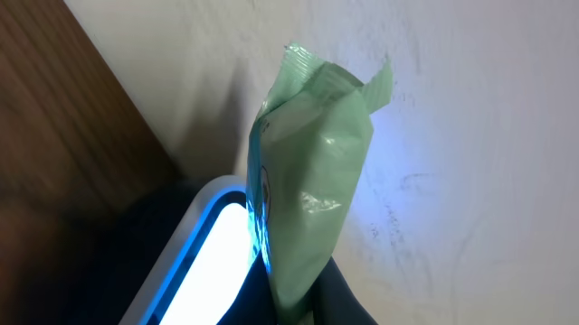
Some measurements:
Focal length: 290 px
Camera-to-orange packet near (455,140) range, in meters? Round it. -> Not in the image
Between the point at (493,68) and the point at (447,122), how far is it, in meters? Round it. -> 0.03m
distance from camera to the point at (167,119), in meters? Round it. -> 0.22m
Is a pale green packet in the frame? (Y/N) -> Y
